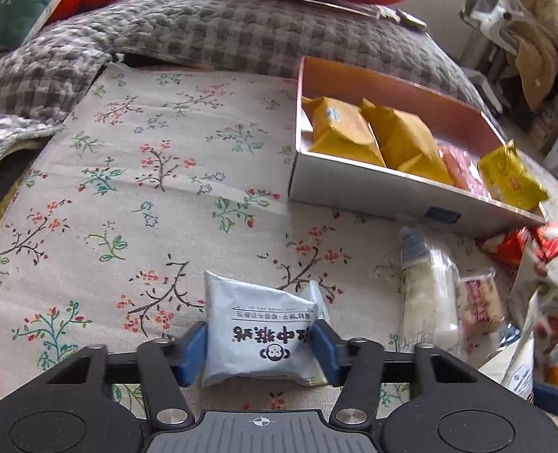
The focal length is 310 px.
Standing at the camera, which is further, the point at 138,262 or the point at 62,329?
the point at 138,262

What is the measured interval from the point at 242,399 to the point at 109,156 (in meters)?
0.223

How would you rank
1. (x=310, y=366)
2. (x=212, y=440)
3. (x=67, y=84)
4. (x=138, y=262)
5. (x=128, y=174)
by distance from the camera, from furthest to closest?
(x=67, y=84) → (x=128, y=174) → (x=138, y=262) → (x=310, y=366) → (x=212, y=440)

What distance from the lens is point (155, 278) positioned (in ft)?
0.584

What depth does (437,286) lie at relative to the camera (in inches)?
7.12

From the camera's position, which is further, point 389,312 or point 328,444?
point 389,312

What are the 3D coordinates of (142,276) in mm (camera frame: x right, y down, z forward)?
(-85, 30, 177)

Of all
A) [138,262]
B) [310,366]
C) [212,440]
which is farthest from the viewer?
[138,262]

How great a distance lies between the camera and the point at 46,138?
22.6cm

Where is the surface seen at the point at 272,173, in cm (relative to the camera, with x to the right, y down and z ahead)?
(-0.5, -4.4, 25.1)

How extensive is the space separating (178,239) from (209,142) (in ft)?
0.349

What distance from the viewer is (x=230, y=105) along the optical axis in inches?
11.98

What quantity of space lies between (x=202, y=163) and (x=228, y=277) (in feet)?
0.353

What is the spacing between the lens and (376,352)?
0.091 meters

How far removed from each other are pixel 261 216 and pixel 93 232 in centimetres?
12.2

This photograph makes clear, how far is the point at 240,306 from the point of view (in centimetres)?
13.9

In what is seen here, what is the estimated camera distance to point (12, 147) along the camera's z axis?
0.582ft

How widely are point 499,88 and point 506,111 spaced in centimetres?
18.1

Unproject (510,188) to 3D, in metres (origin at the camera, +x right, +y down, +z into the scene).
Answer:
(0.237, -0.045, 0.247)

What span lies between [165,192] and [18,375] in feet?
0.554

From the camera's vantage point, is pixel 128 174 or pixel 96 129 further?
pixel 96 129

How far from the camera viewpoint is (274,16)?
34.9 cm

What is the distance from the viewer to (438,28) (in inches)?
68.37
